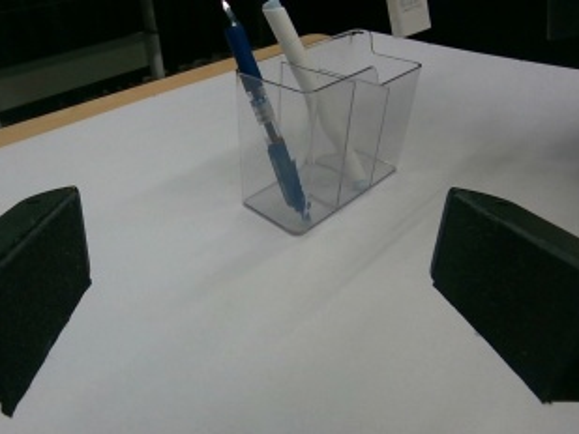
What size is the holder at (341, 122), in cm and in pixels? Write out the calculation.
Actual size ≈ 12.5 cm
Edges: (325, 41), (333, 209)
Apparent size = √((333 - 325)² + (209 - 41)²) = 168 px
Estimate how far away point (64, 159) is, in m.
0.385
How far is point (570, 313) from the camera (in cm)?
6.5
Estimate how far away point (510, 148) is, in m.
0.356
